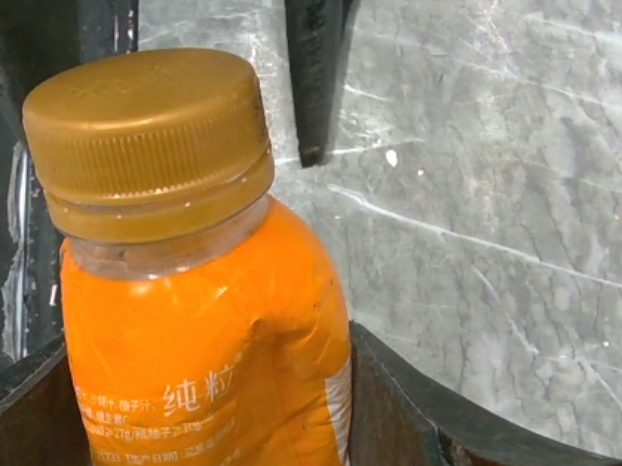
If a hook dragged the cap at (149, 141) horizontally until it reached the nearer side edge of the picture, would it move left or right?
(a) left (b) right
a

Suppose the planner mirrors the frame horizontally. Which side, left or right, holds the cap at (149, 141)?
(a) right (b) left
a

